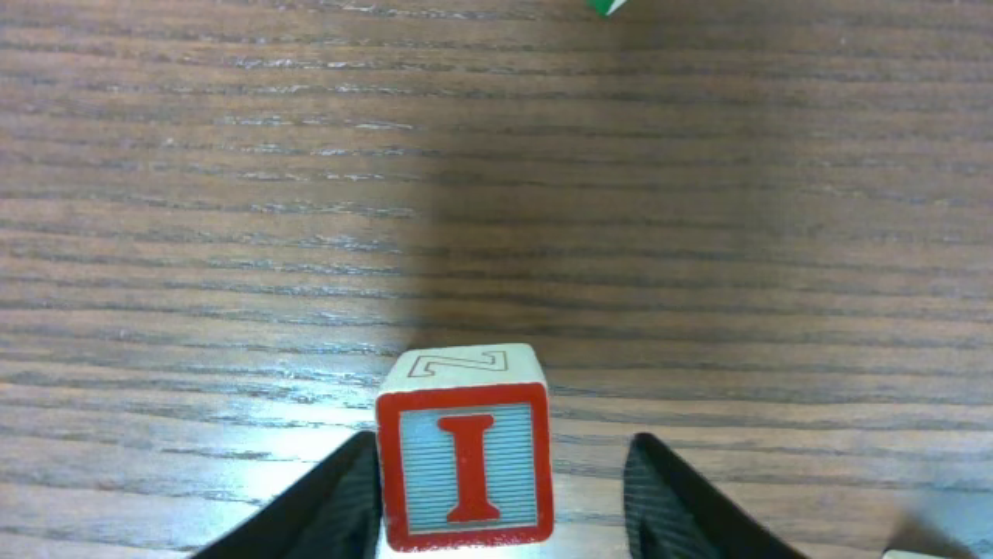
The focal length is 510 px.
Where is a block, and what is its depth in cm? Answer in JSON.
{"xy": [463, 395], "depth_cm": 8.4}
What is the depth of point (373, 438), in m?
0.09
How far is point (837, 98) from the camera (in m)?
0.11
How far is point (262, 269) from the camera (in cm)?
11.2
